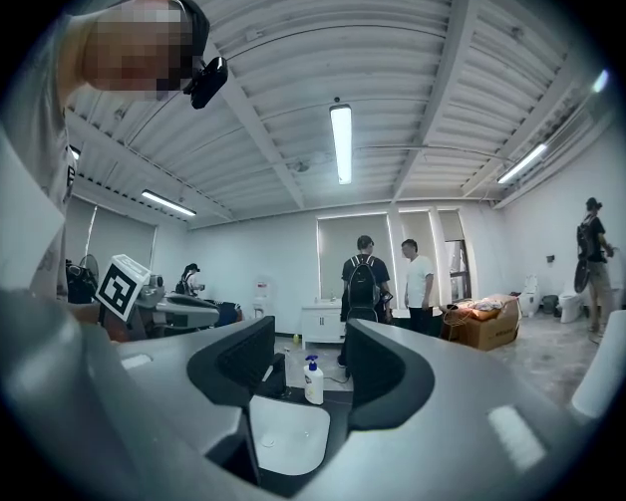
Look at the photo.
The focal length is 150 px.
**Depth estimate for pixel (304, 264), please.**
3.05m.

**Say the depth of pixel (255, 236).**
3.37m.

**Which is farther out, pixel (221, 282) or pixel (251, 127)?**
Pixel (221, 282).

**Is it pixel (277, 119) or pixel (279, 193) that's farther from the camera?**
Pixel (279, 193).

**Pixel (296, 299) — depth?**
2.93m.

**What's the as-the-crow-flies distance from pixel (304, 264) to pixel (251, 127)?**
2.44m.

